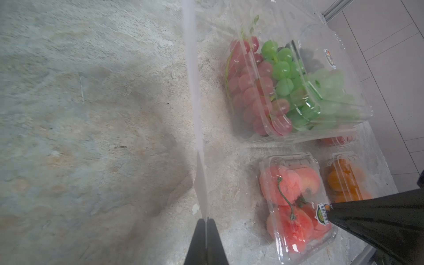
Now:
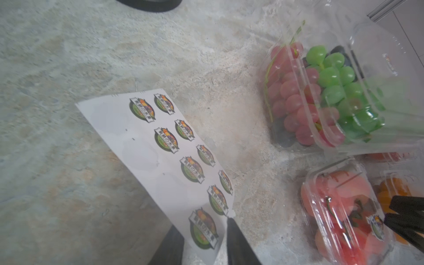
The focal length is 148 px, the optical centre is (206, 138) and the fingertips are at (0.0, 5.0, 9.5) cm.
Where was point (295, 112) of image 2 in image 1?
[251, 105]
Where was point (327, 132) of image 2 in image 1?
[276, 122]
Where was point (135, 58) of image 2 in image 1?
[79, 50]
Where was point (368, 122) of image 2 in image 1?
[308, 112]
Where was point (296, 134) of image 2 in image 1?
[253, 126]
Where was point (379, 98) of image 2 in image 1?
[316, 89]
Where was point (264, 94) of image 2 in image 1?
[226, 88]
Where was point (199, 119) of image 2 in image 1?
[157, 115]
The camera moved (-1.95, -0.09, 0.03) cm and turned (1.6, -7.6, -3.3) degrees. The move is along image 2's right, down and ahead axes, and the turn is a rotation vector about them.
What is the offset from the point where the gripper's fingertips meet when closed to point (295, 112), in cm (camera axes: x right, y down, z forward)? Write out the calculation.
In image 1: (251, 105)
Lens distortion: small
With the camera's turn undone = (251, 105) rotated by (-1.6, 7.6, 3.3) degrees = (275, 111)
Parallax in x = 275 - 295 = -20 px
Pixels from centre = 275 - 206 = 69 px
Depth = (focal length × move right - pixels from centre × move ahead) / parallax = (148 × (-1.95) - 69 × 0.03) / (-20) = (-288.6 - 2.07) / (-20) = -290.67 / (-20) = 14.5 cm
Right of the camera ≈ 8.8 cm
Down from the camera ≈ -2.4 cm
Offset = (right, down, depth) - fingertips = (8.8, -2.4, 14.5) - (0.0, 5.0, 9.5) = (8.8, -7.4, 5.0) cm
If I closed now, would that point be between the fingertips? no
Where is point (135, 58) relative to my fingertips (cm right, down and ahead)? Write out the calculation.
In image 1: (79, 50)
Lens distortion: small
With the camera's turn undone = (79, 50) rotated by (-1.6, 7.6, 3.3) degrees = (116, 57)
Parallax in x = 116 - 135 = -19 px
Pixels from centre = 116 - 206 = -90 px
Depth = (focal length × move right - pixels from centre × move ahead) / parallax = (148 × (-1.95) - (-90) × 0.03) / (-19) = (-288.6 - (-2.7)) / (-19) = -285.9 / (-19) = 15.0 cm
Right of the camera ≈ -7.1 cm
Down from the camera ≈ -7.6 cm
Offset = (right, down, depth) - fingertips = (-7.1, -7.6, 15.0) - (0.0, 5.0, 9.5) = (-7.1, -12.6, 5.5) cm
If I closed now, would that point be between the fingertips? no
